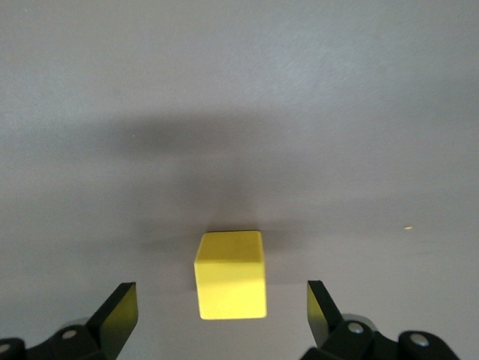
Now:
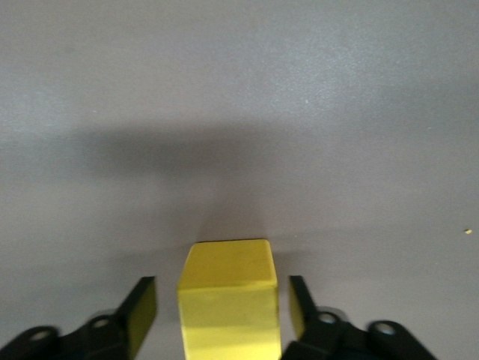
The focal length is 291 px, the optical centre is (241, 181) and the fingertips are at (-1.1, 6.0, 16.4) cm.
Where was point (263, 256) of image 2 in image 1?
[255, 242]
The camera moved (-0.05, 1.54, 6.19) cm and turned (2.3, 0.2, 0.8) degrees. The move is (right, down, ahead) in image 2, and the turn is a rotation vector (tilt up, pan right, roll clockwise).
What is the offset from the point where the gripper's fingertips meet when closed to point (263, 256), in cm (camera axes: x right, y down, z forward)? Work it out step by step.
Match in image 1: (255, 242)
Lens distortion: small
With the camera's turn undone = (255, 242) rotated by (-2.3, -0.2, -0.8) degrees = (255, 254)
Disparity in x = 255 − 263 = -8 px, too small to triangulate
Depth by eye ≈ 16.1 cm
Right of the camera = (x − centre x) × depth / focal length = (263 − 241) × 16.1 / 291 = 1.2 cm
Down from the camera = (y − centre y) × depth / focal length = (256 − 181) × 16.1 / 291 = 4.1 cm
Offset = (right, down, depth) − fingertips = (1.2, 4.1, 16.1) − (-1.1, 6.0, 16.4) = (2.3, -1.9, -0.3) cm
Between the fingers? no
